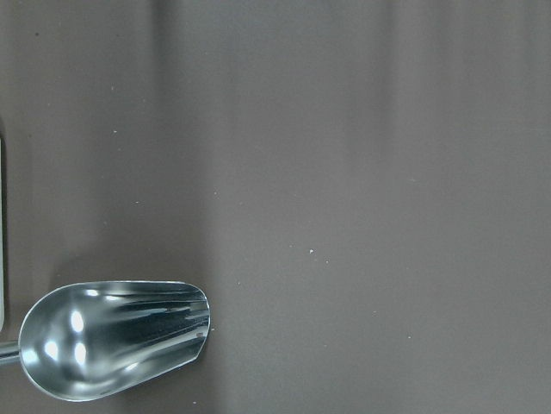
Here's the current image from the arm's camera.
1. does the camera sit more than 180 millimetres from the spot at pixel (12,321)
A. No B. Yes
B
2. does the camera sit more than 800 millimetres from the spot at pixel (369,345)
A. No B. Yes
A
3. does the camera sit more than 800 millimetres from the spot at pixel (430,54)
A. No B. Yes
A
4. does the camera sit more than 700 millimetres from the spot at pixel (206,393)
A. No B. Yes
A
